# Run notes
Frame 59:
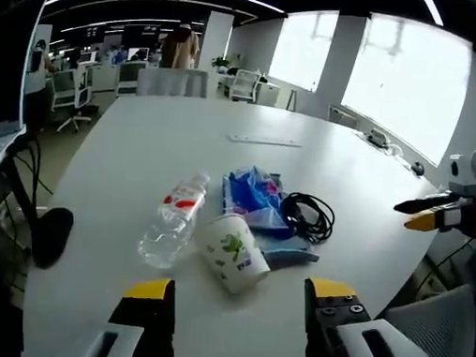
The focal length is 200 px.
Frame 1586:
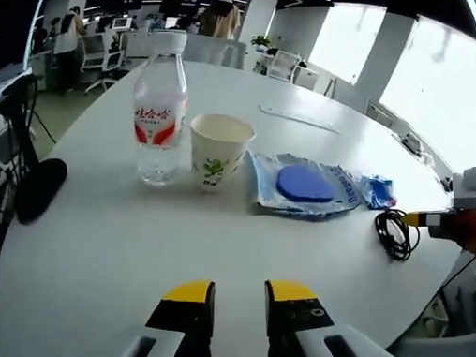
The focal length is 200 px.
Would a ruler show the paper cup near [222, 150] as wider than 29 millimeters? yes
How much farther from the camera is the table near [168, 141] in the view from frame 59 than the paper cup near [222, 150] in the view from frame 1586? 297 millimeters
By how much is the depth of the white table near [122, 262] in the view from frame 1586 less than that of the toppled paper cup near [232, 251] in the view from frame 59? 51 millimeters
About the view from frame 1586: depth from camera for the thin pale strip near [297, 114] 576 millimeters
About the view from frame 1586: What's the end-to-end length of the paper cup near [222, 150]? 93 millimeters
